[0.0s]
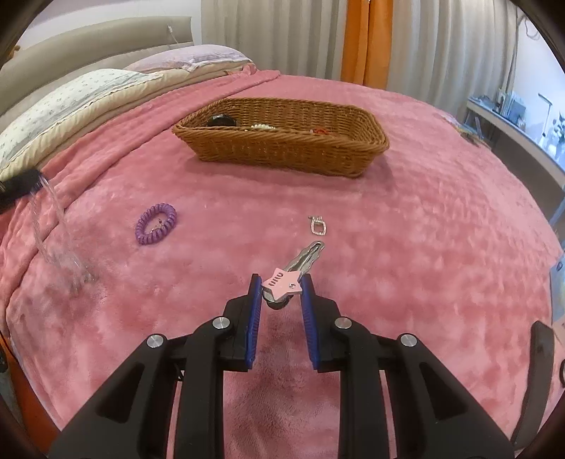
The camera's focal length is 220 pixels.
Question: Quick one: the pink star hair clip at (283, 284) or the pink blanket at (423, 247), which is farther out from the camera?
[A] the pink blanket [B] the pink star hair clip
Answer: A

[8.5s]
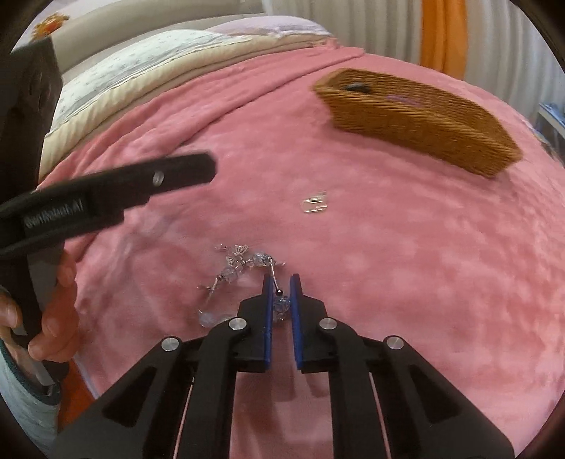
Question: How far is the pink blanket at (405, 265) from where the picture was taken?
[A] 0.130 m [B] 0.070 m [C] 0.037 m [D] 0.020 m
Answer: A

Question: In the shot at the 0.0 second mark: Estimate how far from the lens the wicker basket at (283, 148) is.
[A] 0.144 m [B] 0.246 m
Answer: B

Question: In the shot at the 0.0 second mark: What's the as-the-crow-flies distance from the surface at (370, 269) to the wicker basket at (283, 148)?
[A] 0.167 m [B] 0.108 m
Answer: A

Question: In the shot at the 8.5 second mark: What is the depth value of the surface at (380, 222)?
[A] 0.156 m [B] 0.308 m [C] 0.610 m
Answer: A

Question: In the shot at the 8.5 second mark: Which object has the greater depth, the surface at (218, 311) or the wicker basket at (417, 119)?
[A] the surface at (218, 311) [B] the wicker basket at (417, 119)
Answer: B

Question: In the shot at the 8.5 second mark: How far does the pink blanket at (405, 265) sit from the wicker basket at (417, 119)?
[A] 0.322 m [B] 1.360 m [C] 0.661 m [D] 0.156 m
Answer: D

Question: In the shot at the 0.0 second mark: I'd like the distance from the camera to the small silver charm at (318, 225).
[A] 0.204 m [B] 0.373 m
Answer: A

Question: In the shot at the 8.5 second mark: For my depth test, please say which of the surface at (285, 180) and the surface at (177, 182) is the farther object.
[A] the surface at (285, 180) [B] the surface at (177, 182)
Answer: A

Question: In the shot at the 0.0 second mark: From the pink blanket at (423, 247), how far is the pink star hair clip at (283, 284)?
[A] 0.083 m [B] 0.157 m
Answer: B

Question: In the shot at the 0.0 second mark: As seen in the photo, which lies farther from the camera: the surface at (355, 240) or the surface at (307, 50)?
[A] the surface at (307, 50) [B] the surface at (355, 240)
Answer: A

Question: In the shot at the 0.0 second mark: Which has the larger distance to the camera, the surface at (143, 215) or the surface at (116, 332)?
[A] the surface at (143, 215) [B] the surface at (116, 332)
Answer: A

